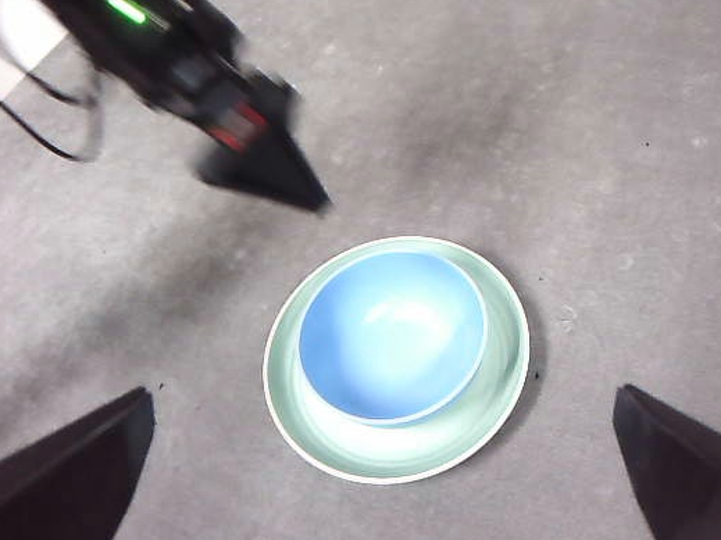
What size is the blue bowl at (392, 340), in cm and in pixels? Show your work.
Actual size ≈ 13.0 cm
Opposite edges: (300, 338), (485, 338)
Size in the image = 485 − 300 = 185 px
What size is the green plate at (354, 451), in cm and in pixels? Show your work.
Actual size ≈ 20.2 cm
Opposite edges: (301, 455), (491, 265)
Size in the image = √((491 − 301)² + (455 − 265)²) = 269 px
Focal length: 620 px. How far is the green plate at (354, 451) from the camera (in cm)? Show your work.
Depth = focal length × actual size ÷ size in the image = 620 × 20.2 ÷ 269 = 46.6 cm
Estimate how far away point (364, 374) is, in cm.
47.1
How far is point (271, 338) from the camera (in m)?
0.490
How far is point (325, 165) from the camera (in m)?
0.622
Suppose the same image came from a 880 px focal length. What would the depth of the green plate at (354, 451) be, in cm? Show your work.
Depth = focal length × actual size ÷ size in the image = 880 × 20.2 ÷ 269 = 66.1 cm
